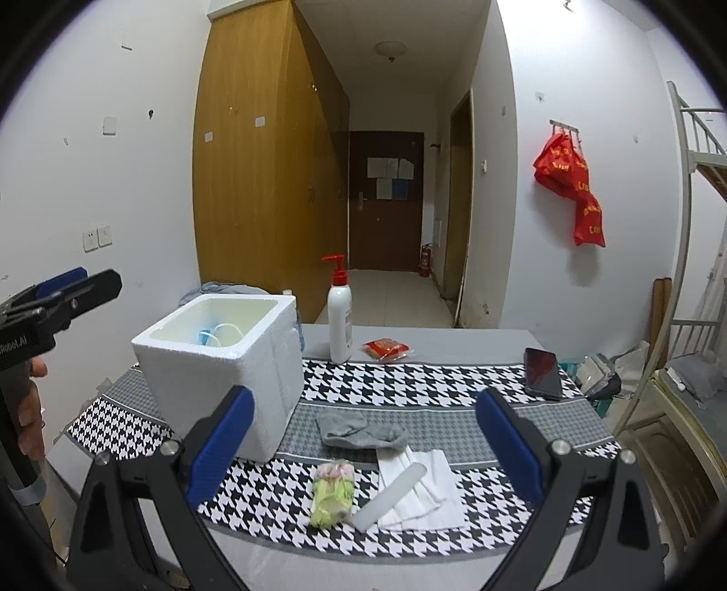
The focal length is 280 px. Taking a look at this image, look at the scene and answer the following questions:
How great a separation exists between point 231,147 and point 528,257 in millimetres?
1752

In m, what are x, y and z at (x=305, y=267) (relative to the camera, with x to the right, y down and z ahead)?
(-0.447, -0.318, 2.086)

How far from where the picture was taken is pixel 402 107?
123.31 inches

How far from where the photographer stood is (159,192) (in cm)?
110.7

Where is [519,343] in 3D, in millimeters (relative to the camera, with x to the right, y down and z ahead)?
(366, 80, 580)

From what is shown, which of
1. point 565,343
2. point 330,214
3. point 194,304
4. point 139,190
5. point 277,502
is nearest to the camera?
point 277,502

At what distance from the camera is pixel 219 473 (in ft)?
0.234

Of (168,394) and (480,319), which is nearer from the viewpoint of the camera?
(168,394)

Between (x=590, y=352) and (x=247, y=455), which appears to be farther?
(x=590, y=352)

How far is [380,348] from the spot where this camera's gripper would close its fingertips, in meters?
0.407

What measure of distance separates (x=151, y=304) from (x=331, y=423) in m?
1.373

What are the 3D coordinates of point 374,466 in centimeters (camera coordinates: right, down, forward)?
(1.3, 19.3, 30.4)

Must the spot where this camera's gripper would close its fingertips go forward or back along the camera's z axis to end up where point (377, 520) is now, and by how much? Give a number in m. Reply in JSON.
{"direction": "forward", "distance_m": 0.101}

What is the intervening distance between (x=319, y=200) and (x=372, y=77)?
184.0 centimetres

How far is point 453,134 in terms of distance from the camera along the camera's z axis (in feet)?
7.585

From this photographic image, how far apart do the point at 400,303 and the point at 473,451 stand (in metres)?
2.622

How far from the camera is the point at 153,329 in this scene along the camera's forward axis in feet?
0.930

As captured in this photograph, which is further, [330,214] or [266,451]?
[330,214]

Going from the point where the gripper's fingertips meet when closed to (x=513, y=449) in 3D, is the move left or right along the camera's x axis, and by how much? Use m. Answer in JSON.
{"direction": "right", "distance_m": 0.047}

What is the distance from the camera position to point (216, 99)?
1.153 metres

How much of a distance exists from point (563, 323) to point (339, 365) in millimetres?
1504

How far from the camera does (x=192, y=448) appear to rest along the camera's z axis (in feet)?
0.213

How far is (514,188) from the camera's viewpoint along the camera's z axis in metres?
1.172

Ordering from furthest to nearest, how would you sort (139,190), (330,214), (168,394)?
(330,214)
(139,190)
(168,394)

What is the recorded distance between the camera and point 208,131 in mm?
1240

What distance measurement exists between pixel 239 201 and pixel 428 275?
2.921 metres

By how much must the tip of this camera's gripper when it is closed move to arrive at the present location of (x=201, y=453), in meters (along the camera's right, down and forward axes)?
(-0.050, 0.007, -0.065)
